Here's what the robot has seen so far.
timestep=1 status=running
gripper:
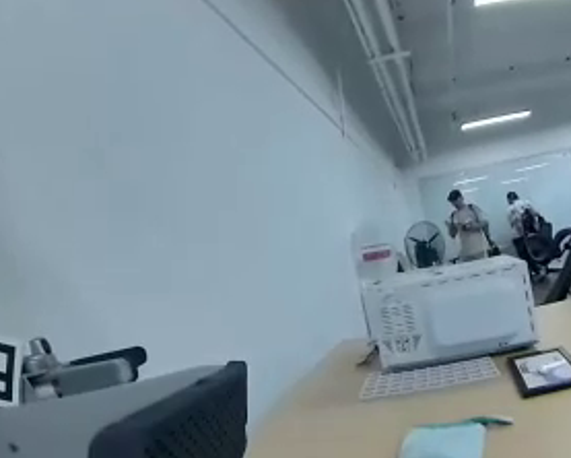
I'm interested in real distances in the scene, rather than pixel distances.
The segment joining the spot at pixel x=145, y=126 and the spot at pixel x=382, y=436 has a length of 0.92 m.
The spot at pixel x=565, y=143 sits 3.61 m from the camera.
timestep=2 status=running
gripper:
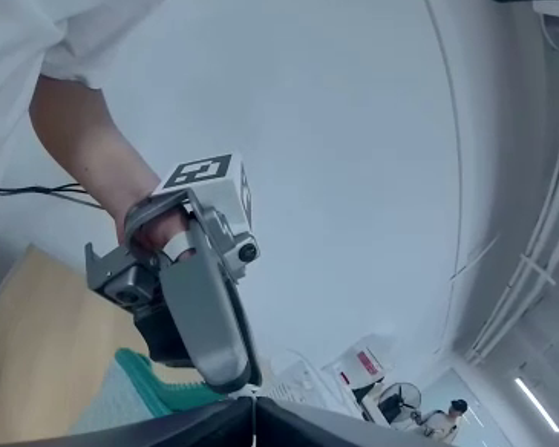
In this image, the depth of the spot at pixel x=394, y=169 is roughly 0.95 m.
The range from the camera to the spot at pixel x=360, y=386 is 1.37 m.
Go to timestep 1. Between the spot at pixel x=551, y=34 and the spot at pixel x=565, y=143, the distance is 1.91 m.
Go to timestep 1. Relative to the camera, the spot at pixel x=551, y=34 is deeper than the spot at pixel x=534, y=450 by 2.46 m.
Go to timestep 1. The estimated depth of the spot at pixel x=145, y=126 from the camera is 0.85 m.
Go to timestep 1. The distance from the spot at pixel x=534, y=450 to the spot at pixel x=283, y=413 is 0.59 m.
